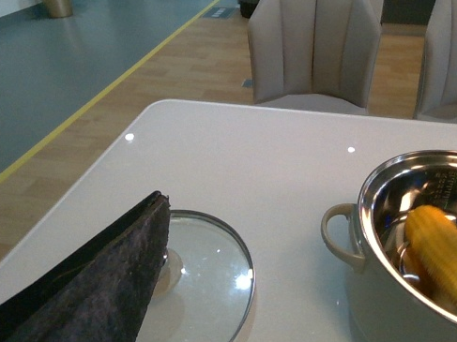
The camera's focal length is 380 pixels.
Estimate the sideways and vertical offset of the pot at x=391, y=312 from the gripper's line of sight. Measure in inches. Right 3.4 inches; down 9.5 inches.
After a 12 inches push forward along its pointing axis, is the end effector still shy of the pot at x=391, y=312? True or false? False.
